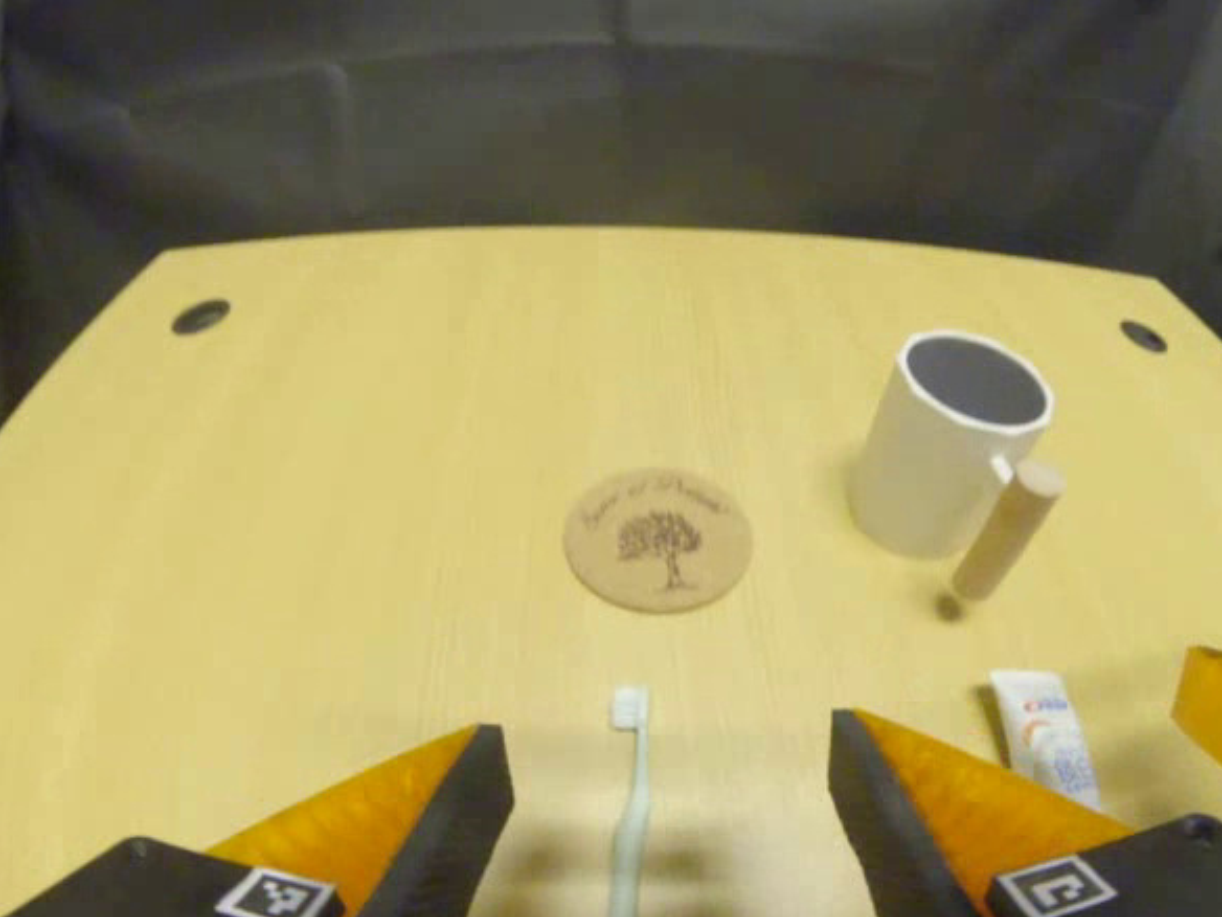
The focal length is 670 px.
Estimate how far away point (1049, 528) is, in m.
0.360
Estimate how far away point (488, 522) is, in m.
0.340
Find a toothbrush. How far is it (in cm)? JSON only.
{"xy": [624, 696], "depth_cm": 26.8}
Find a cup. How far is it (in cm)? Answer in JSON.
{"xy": [948, 423], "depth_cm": 28.1}
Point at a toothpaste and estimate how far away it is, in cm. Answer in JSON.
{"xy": [1051, 758], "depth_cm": 22.8}
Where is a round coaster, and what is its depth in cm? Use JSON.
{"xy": [651, 528], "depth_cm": 34.5}
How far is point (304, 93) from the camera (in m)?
0.519
